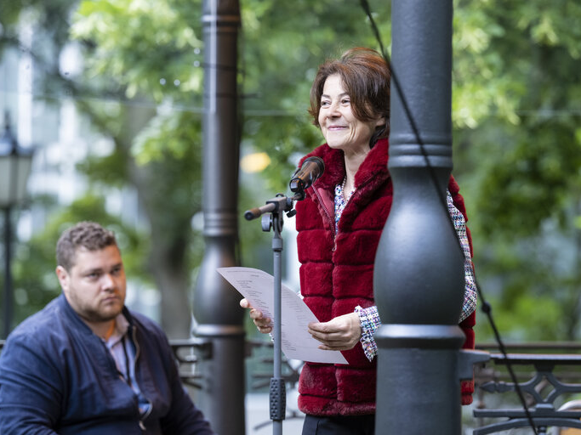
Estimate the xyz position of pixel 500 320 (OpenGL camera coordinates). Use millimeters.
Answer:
(3437, -1691, -33022)

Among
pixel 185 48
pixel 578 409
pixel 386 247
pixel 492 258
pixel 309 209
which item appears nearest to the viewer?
pixel 386 247

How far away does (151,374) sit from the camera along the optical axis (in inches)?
317

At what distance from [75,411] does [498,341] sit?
288cm

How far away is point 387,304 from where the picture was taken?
187 inches

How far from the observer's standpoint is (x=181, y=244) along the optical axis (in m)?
28.3

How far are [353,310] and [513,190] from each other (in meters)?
17.5

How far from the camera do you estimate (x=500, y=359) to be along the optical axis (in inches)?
323

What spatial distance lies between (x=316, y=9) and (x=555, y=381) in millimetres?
7617

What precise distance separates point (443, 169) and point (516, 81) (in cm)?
1163

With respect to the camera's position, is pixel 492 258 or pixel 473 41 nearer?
pixel 473 41

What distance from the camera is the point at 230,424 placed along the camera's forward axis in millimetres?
10767

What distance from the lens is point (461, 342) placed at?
4.75 metres

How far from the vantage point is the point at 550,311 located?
31.9 metres

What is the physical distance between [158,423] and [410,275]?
3443 millimetres

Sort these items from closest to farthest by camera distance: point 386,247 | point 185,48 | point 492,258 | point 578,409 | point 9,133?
point 386,247
point 578,409
point 185,48
point 9,133
point 492,258

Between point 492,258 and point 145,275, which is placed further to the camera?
point 145,275

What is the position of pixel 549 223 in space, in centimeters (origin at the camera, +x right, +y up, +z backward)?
(424, -10, -3311)

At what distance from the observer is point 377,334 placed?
4.81m

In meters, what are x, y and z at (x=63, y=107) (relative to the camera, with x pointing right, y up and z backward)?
(-2.56, 1.24, -22.74)

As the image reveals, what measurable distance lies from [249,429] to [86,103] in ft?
46.0

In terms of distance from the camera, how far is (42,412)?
717 cm

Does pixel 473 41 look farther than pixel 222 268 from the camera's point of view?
Yes
